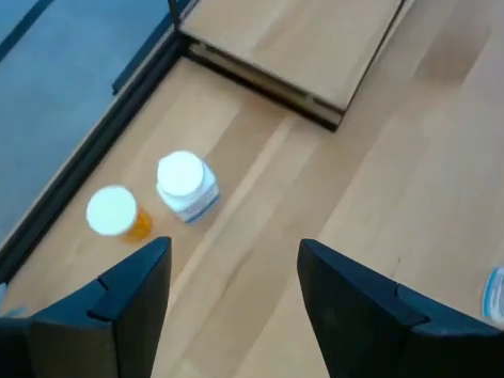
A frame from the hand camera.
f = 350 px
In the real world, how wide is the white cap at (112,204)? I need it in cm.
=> About 4 centimeters.
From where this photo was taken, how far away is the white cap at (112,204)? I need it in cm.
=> Estimated at 30 centimeters.
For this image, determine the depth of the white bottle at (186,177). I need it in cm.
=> About 28 centimeters from the camera.
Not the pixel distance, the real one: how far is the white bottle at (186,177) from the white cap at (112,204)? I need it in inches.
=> It's about 3 inches.
